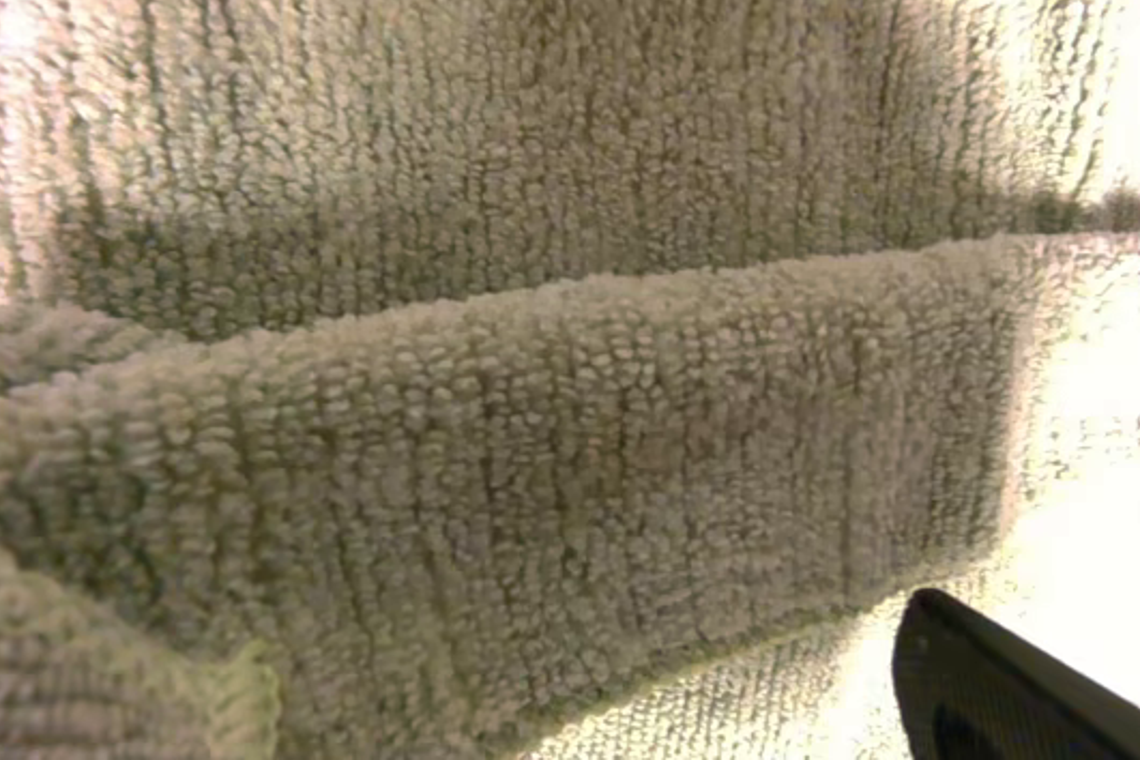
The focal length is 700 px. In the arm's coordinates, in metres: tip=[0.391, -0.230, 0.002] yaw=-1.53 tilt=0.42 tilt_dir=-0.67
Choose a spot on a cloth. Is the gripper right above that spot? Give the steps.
Cloth: at (552, 331)
Spot straight below the gripper: (586, 621)
Error right in the picture ≈ -0.008 m
Error up in the picture ≈ 0.041 m
Picture right, in the arm's axes = (cos(yaw), sin(yaw)) = (cos(-1.53), sin(-1.53)) = (0.041, -0.999)
Picture up, in the arm's axes = (-sin(yaw), cos(yaw)) = (0.999, 0.041)
Move = error right * picture right + error up * picture up = -0.008 * (0.041, -0.999) + 0.041 * (0.999, 0.041) = (0.041, 0.010) m
Target = tip + move = (0.391, -0.230) + (0.041, 0.010) = (0.432, -0.220) m
Distance to move = sqrt(0.041^2 + 0.010^2) = 0.042 m
Lined up (within 0.02 m)? 0.042 >= 0.02, so no
